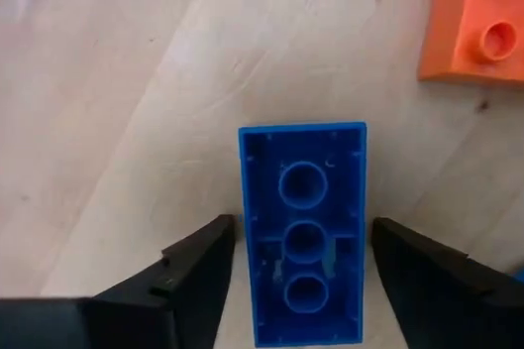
State the gripper-frame displacement from the fingertips to the orange brick @ 521,40. (in millimetres) Answer in a sentence.
Answer: In gripper coordinates, the offset from the fingertips to the orange brick @ 521,40 is 48 mm to the right, 61 mm up and 14 mm back.
How far is it from the fingertips to the blue brick @ 302,233, in millimetres? Answer in a sentence.
Answer: Distance from the claw tips to the blue brick @ 302,233 is estimated at 14 mm.
